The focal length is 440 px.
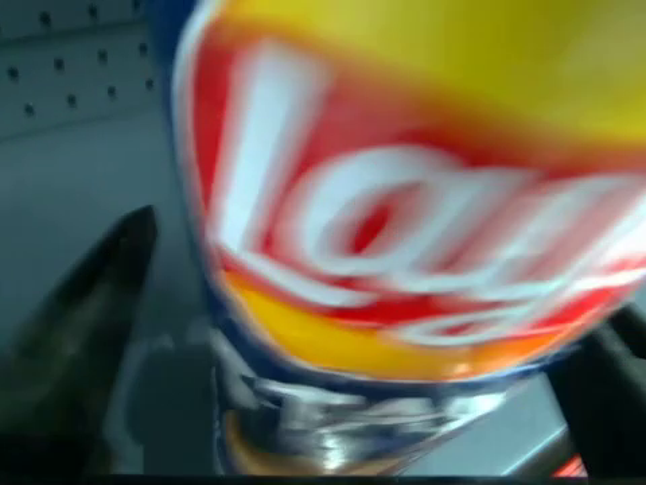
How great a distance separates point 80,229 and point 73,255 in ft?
0.05

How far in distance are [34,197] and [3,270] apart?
4.7 centimetres

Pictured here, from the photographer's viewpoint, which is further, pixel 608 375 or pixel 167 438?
pixel 167 438

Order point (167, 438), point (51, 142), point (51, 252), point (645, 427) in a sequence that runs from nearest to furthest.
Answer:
1. point (645, 427)
2. point (167, 438)
3. point (51, 252)
4. point (51, 142)

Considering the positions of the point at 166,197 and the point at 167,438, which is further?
the point at 166,197

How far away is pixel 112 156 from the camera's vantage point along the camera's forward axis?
0.818 feet

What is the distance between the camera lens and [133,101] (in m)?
0.28

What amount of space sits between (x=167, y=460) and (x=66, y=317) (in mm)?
105

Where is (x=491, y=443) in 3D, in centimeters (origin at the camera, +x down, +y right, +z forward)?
(8.1, 6.8, 18.1)

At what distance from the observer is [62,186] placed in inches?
9.05

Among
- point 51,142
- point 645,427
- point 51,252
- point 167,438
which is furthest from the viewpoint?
point 51,142

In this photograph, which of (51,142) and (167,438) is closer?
(167,438)

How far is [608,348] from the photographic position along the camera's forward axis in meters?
0.09

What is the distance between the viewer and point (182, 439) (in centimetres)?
16.4

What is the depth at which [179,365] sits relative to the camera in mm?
181

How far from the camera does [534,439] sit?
18.6 centimetres

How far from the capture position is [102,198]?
0.23 metres

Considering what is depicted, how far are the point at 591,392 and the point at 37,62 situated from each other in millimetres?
284

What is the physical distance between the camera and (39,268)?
0.20 m

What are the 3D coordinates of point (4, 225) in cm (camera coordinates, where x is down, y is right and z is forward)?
(-0.9, -15.9, 20.8)

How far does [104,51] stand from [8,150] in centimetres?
7.9

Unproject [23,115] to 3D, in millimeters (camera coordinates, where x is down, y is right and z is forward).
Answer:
(-74, -175, 244)
